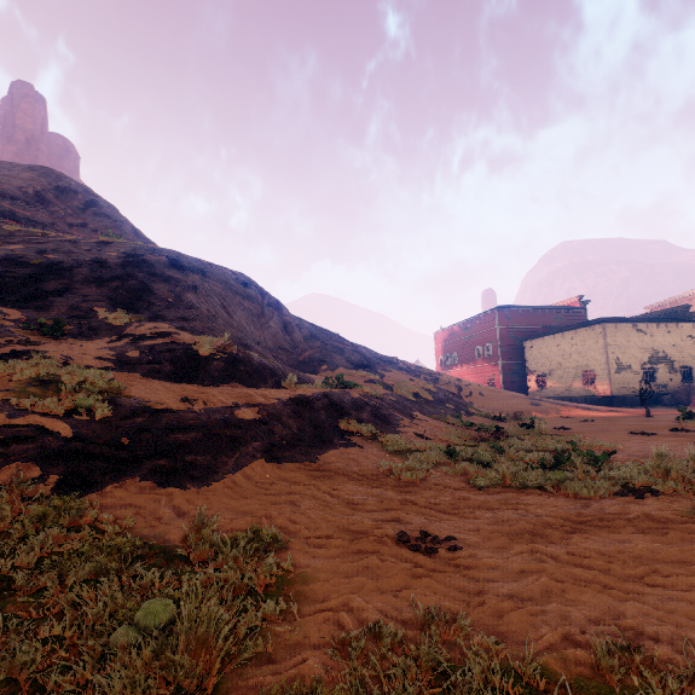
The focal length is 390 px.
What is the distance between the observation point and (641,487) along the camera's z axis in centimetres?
568

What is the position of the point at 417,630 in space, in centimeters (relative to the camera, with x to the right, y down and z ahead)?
(44, 179, 238)

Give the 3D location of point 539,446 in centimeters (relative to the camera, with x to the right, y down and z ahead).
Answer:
(486, 254, 982)

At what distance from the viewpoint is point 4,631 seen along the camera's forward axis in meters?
2.30

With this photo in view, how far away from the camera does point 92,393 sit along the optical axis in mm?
6243

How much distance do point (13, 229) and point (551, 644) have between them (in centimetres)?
2325

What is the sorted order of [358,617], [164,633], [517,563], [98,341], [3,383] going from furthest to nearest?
[98,341] → [3,383] → [517,563] → [358,617] → [164,633]

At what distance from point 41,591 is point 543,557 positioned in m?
4.02

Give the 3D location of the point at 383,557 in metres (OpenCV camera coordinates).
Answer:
(0.33, 1.93, 3.46)

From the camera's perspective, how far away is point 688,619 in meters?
2.47

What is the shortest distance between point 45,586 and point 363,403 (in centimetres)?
918

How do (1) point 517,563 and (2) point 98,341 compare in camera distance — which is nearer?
(1) point 517,563

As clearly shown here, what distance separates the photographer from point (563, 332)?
122 feet

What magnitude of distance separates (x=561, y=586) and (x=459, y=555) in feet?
2.76

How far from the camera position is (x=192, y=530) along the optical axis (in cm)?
360

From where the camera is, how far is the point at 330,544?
371 centimetres

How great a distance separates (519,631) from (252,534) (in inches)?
93.1

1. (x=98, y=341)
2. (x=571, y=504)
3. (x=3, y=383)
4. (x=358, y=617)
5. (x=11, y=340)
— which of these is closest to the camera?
(x=358, y=617)

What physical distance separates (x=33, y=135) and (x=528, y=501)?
9606cm

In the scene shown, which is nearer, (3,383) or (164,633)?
(164,633)

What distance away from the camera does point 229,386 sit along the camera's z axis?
1030cm

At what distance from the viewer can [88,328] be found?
10878 mm

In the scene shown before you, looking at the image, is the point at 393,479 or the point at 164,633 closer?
the point at 164,633
